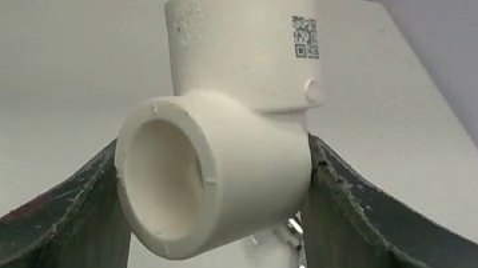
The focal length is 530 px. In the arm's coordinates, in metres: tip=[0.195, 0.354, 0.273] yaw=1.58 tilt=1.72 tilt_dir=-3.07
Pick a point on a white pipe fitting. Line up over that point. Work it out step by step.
White pipe fitting: at (214, 155)
Going straight down, the gripper lands at: (220, 149)
Gap right in the image: about -0.014 m
Gap up in the image: about -0.029 m
Image right, in the arm's axes = (cos(yaw), sin(yaw)) = (cos(1.58), sin(1.58)) = (-0.009, 1.000)
Image up, in the arm's axes = (-sin(yaw), cos(yaw)) = (-1.000, -0.009)
Move = gap right * image right + gap up * image up = -0.014 * (-0.009, 1.000) + (-0.029) * (-1.000, -0.009) = (0.029, -0.014) m
New position = tip + move = (0.195, 0.354) + (0.029, -0.014) = (0.224, 0.340) m
Distance to move = sqrt(0.029^2 + (-0.014)^2) = 0.032 m
Lined up to begin with (within 0.02 m)? 0.032 >= 0.02, so no
